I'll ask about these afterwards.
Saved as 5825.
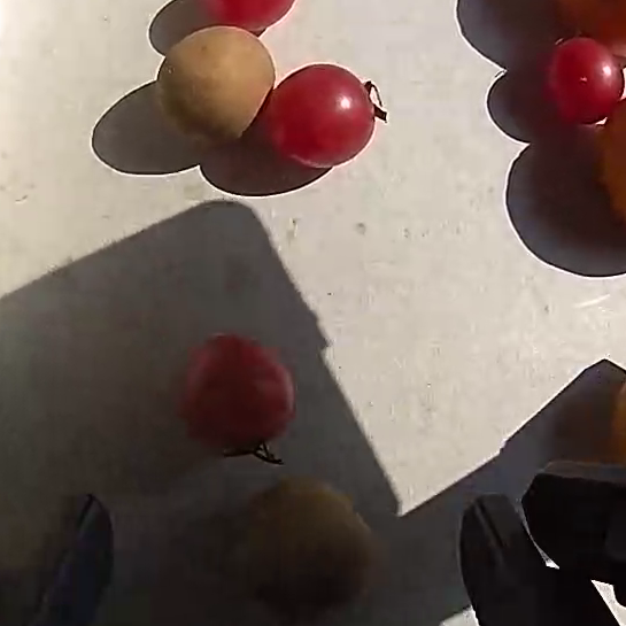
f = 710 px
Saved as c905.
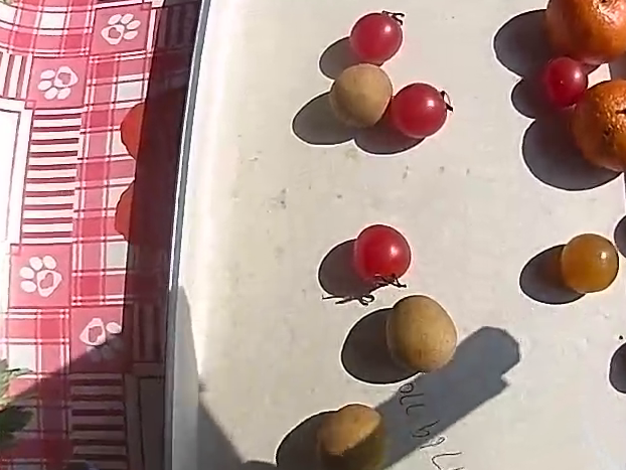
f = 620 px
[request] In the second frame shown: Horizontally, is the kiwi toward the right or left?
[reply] right
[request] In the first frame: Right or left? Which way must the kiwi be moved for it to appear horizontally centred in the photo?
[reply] right
